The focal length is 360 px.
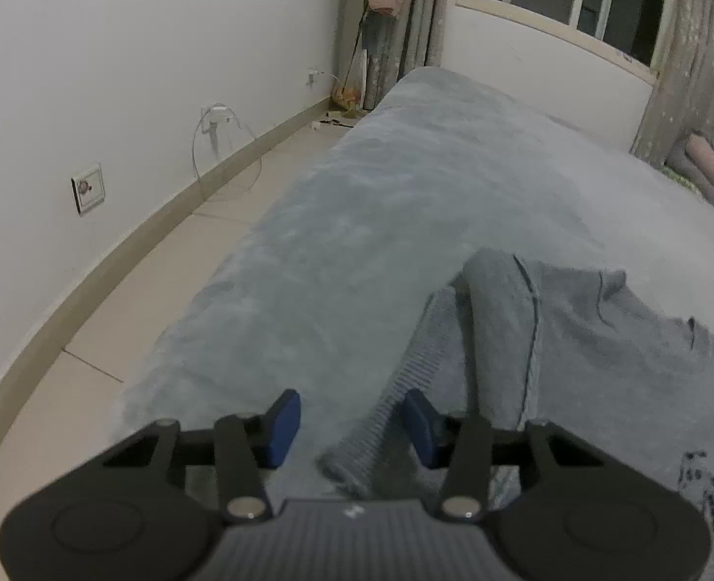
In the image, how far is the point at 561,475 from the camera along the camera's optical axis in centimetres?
5.9

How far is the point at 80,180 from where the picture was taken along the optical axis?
0.606 metres

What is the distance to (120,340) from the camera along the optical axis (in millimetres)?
692

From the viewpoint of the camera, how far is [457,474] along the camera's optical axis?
6.6cm

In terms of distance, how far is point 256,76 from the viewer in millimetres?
1188

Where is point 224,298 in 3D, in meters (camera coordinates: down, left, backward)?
(0.004, 0.079, -0.207)

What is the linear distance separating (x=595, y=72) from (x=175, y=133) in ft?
7.586

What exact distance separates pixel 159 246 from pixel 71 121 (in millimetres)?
475

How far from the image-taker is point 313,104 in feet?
5.878

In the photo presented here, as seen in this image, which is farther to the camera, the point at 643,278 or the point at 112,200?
the point at 112,200

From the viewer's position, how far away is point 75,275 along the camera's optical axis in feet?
2.163

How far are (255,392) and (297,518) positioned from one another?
0.114m

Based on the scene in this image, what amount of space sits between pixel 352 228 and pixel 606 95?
2407mm

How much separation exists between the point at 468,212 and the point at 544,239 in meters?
0.086

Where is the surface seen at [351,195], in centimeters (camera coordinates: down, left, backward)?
(-8.5, 0.5, -31.7)

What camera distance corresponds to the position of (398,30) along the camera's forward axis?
5.542 ft

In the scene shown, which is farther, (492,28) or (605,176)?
(492,28)

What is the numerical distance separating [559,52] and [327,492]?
8.154ft

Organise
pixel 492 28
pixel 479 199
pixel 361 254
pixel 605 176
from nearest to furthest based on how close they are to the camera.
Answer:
pixel 361 254 < pixel 479 199 < pixel 605 176 < pixel 492 28

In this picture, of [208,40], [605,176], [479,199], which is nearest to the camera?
[479,199]

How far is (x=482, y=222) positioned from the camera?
0.326 meters

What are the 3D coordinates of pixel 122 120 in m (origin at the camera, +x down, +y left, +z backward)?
(-0.418, 0.562, -0.671)

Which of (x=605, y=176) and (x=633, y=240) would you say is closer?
(x=633, y=240)
